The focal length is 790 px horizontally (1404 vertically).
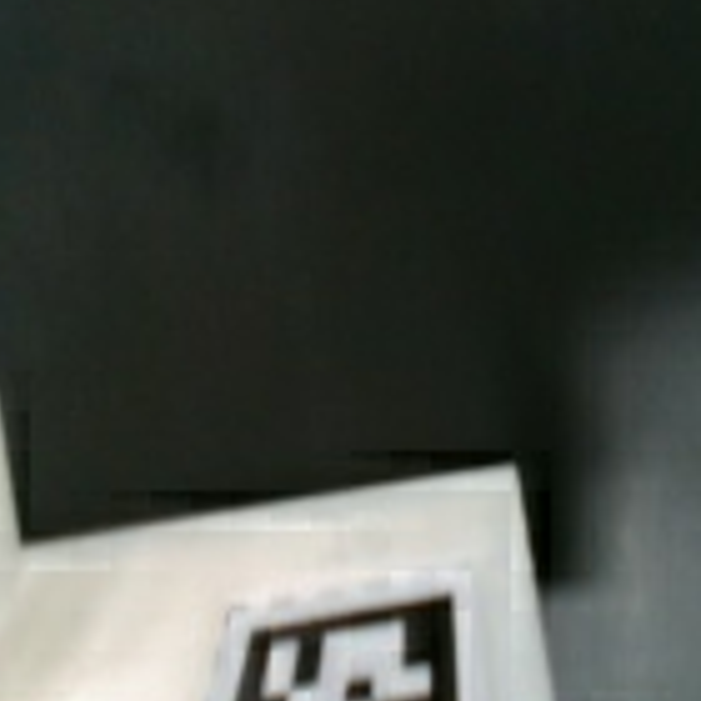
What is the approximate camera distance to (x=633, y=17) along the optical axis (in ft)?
0.27

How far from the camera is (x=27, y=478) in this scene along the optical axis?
0.322ft

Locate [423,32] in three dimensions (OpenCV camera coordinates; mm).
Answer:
(8, -19, 84)

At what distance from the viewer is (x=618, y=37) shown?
82mm

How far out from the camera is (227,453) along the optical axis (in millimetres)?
95

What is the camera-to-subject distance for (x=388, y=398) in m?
0.09

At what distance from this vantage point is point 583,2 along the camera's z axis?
0.08 metres

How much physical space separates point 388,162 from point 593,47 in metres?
0.02

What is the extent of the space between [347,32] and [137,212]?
2.6 cm

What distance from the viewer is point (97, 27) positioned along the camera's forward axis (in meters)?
0.09

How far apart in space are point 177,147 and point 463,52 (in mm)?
31

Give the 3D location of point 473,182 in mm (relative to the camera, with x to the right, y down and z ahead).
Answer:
(13, -10, 86)

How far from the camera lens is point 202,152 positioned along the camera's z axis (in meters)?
0.09

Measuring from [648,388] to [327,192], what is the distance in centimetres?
3.9

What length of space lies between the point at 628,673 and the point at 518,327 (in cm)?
3.0

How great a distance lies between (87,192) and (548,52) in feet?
0.17

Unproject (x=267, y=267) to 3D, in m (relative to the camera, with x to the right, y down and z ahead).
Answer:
(-0.009, -0.005, 0.090)

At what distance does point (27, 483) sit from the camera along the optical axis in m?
0.10
